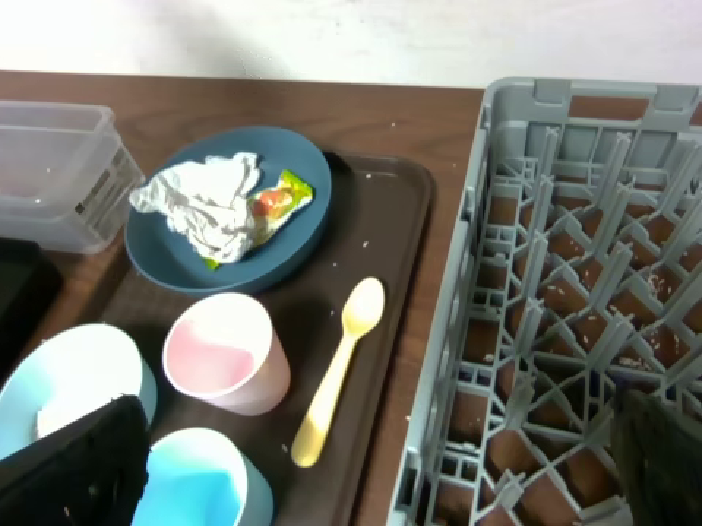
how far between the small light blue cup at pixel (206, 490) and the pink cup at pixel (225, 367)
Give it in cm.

8.6 cm

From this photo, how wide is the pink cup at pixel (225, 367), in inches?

3.6 in

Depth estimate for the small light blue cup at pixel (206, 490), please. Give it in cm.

33.6 cm

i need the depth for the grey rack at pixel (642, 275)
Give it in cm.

38.2 cm

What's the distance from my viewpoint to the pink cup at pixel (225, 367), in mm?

363 mm

